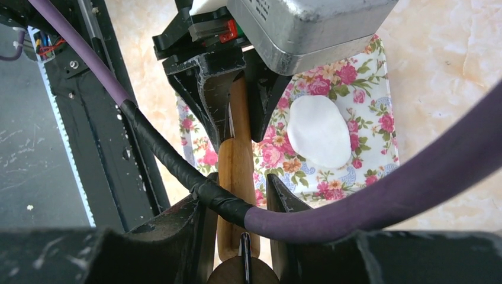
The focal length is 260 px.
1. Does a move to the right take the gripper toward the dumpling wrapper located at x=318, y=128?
yes
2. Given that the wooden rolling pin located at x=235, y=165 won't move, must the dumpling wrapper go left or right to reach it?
left
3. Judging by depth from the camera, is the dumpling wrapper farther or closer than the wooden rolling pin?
farther
